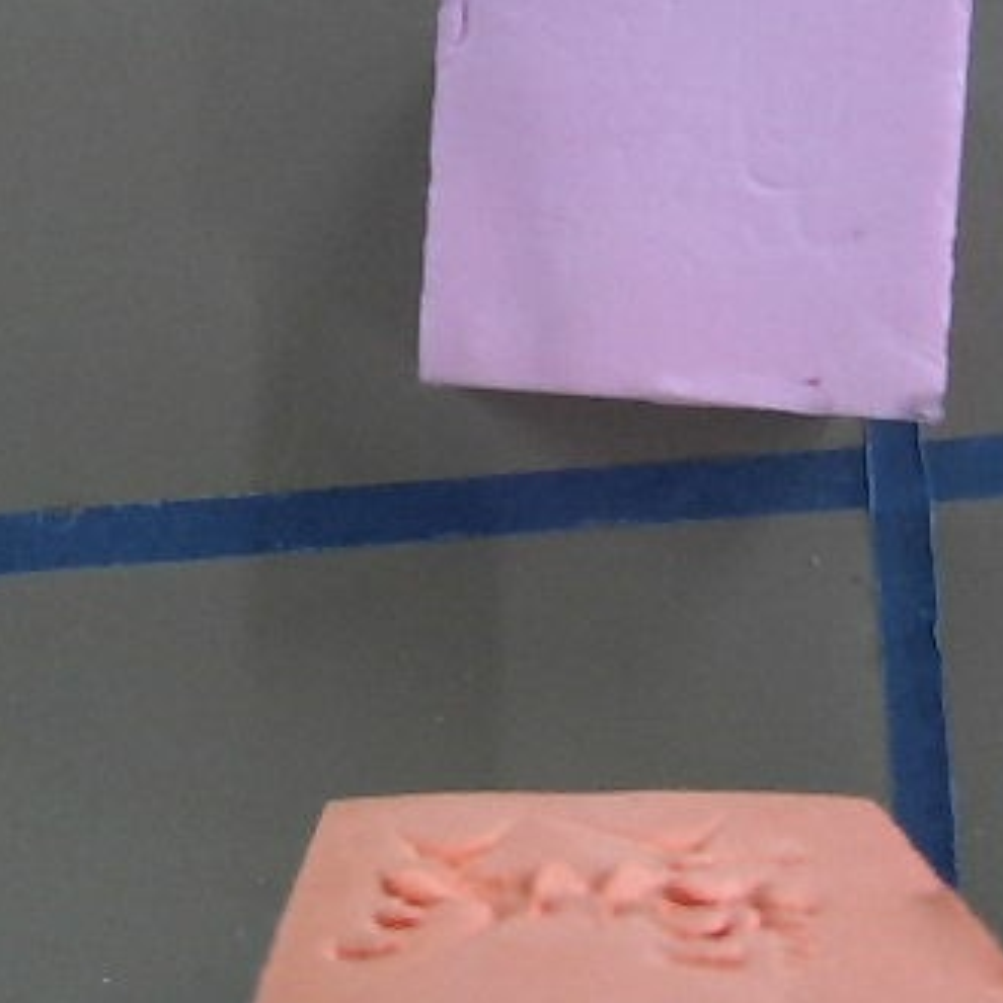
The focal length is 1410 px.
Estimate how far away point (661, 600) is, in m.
0.23
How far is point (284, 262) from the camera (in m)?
0.23
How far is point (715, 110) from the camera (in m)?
0.17
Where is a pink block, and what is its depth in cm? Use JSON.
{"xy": [694, 144], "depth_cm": 16.5}
